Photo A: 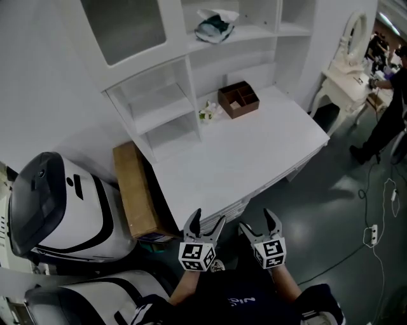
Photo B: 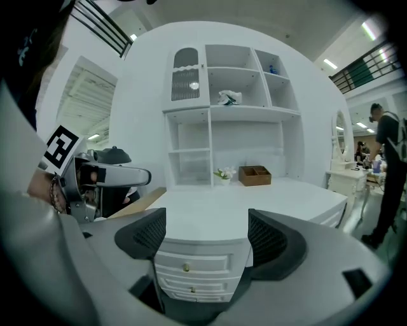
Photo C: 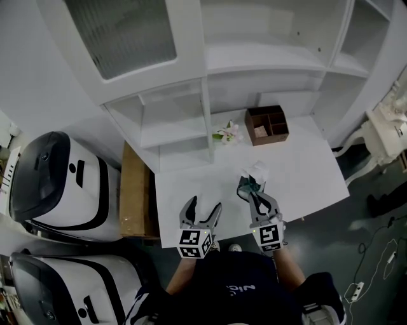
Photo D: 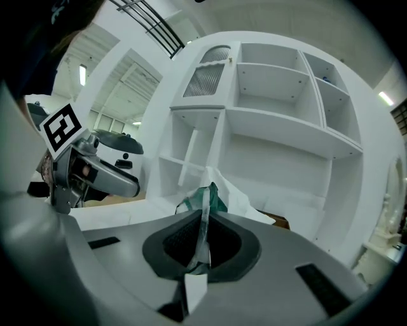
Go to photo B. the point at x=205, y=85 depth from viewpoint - 50.1 centimetres
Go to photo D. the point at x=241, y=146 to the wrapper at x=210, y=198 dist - 53.2 centimetres
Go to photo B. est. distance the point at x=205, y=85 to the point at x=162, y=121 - 34.8 centimetres
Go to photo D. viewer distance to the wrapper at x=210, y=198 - 10.6 centimetres
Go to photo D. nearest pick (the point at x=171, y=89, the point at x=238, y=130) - The point at x=238, y=130
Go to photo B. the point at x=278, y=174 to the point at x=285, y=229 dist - 92.6 centimetres
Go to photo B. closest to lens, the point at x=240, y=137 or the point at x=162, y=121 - The point at x=162, y=121
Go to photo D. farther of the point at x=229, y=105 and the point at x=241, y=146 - The point at x=241, y=146
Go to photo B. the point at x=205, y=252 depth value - 21.1 centimetres
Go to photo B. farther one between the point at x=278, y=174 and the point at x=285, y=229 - The point at x=278, y=174
